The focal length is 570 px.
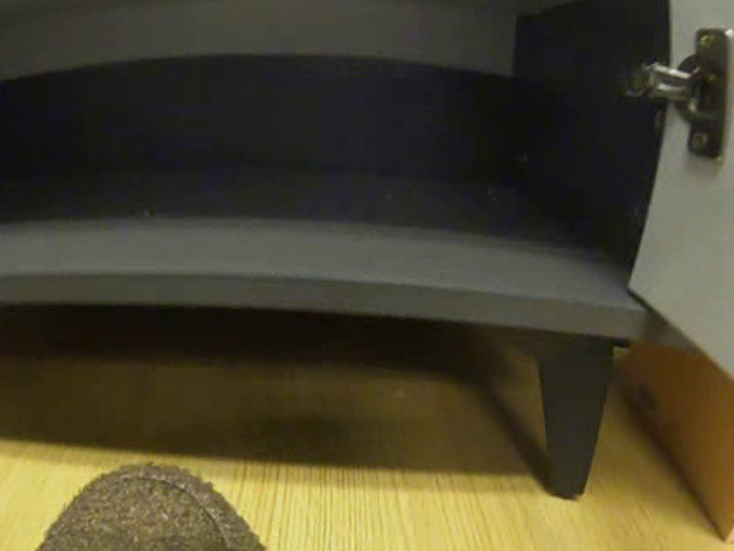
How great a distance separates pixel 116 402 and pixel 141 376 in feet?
0.112

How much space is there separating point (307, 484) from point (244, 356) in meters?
0.144

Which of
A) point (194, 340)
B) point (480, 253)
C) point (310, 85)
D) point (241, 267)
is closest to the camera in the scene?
point (241, 267)

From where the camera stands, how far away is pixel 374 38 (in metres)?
0.472

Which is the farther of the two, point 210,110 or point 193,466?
point 210,110

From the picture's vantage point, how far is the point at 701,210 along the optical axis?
6.81 inches

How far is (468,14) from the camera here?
0.464 metres

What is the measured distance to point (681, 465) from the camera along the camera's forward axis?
0.962 feet

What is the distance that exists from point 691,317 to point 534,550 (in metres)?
0.142

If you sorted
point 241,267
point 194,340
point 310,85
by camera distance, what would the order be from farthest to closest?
point 310,85 → point 194,340 → point 241,267

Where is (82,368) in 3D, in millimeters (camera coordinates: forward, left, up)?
(337, 193, -65)

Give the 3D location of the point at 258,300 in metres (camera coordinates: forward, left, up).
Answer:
(0.202, 0.040, -0.010)

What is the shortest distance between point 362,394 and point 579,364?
0.145 metres

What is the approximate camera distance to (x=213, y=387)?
330 millimetres

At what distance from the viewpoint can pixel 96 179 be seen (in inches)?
15.05

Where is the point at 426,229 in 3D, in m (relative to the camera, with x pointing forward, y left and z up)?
(0.281, -0.031, 0.027)

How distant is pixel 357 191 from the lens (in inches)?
14.38

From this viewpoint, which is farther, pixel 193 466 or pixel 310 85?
pixel 310 85

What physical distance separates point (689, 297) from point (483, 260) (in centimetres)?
9.2

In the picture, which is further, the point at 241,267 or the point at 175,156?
the point at 175,156

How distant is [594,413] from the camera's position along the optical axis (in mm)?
253

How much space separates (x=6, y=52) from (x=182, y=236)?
1.360ft

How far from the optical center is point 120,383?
32.3 cm
